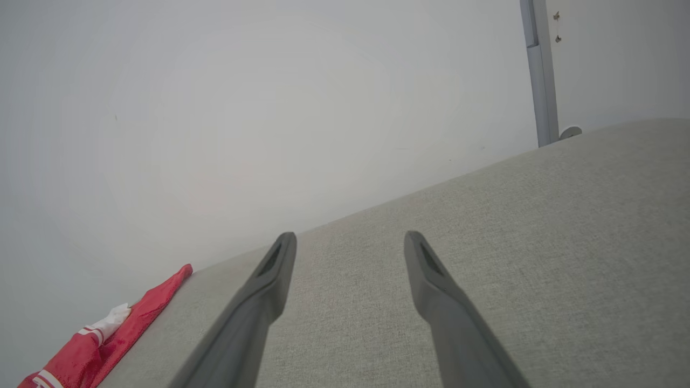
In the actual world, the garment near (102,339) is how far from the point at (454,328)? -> 59cm.
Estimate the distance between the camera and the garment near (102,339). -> 43cm.
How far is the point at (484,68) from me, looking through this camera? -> 46cm.
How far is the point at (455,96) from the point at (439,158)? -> 12cm.
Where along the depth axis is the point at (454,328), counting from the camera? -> 7cm.
